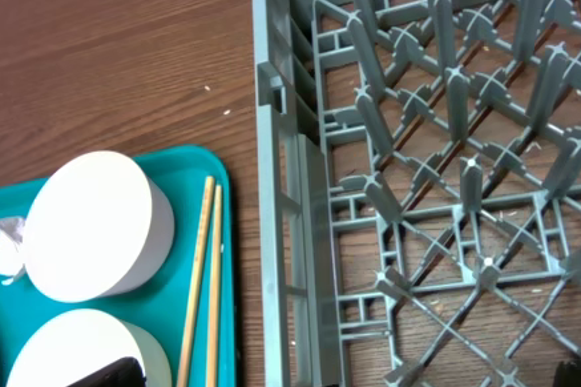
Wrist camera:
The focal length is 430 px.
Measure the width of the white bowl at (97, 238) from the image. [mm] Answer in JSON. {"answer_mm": 118}
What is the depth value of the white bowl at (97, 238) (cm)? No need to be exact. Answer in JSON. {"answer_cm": 35}
